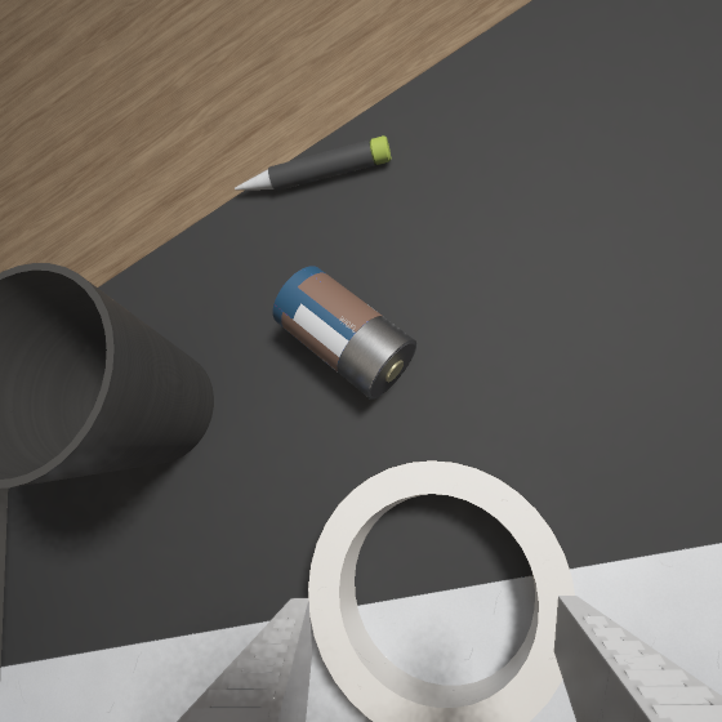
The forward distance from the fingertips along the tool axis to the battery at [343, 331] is 12 centimetres.
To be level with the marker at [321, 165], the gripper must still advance 19 centimetres.
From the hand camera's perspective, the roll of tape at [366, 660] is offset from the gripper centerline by 8 centimetres down.
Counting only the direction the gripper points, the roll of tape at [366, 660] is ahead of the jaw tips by 7 centimetres.
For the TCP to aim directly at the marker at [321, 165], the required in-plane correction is 4 centimetres to the left and 12 centimetres up.
